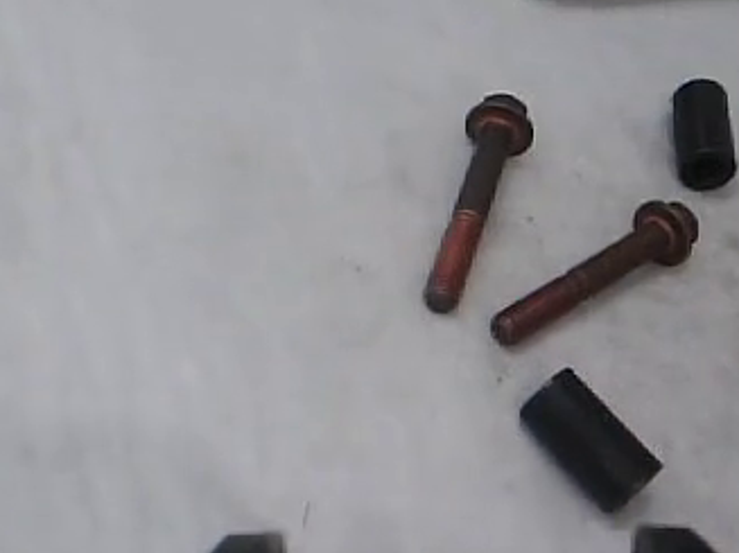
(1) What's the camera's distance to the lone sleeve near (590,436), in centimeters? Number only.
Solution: 26.2
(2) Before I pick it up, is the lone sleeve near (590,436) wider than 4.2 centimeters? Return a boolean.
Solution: false
